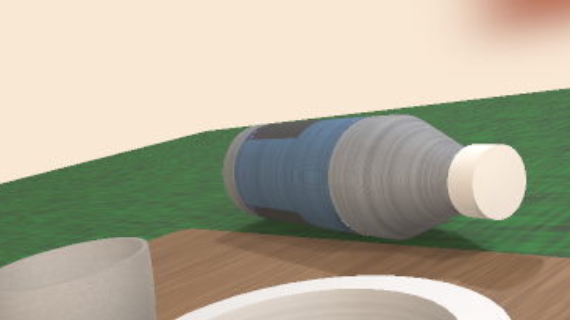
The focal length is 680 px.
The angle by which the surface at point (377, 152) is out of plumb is 36 deg.
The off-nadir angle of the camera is 83 deg.
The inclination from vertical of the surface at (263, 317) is 0 deg.
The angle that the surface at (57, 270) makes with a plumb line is 4 deg.
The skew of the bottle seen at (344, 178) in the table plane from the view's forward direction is 31 deg.
